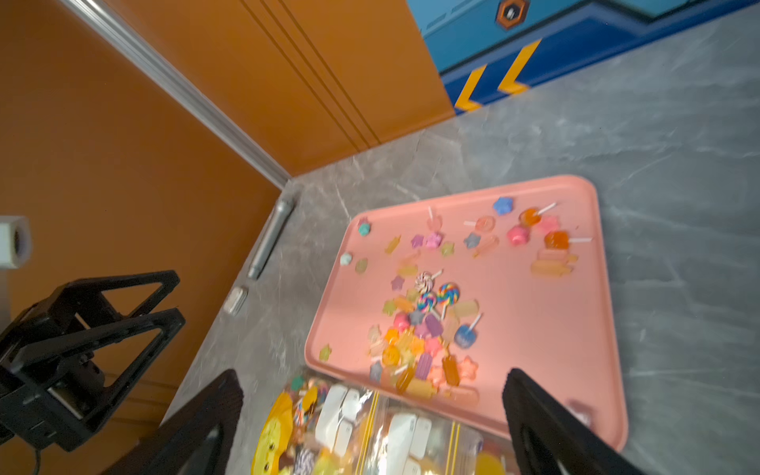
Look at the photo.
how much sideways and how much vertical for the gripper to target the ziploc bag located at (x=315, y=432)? Roughly 7 cm left and 25 cm down.
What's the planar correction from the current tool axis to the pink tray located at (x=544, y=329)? To center the pink tray located at (x=544, y=329) on the tool axis, the gripper moves 17 cm right and 11 cm down.
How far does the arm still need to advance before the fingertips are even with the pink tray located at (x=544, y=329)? 13 cm ahead.
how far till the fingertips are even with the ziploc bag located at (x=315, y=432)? Around 12 cm forward.
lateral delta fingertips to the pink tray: 17 cm right to line up with the pink tray.
